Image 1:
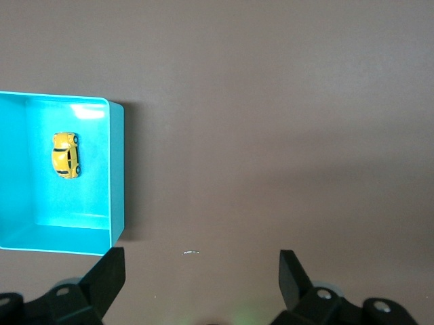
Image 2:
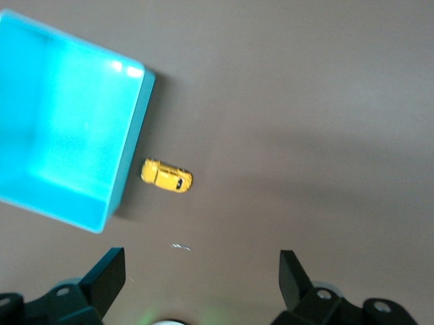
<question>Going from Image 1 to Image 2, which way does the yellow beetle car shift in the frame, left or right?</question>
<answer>right</answer>
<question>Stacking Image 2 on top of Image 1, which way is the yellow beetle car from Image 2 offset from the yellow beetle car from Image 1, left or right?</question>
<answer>right</answer>
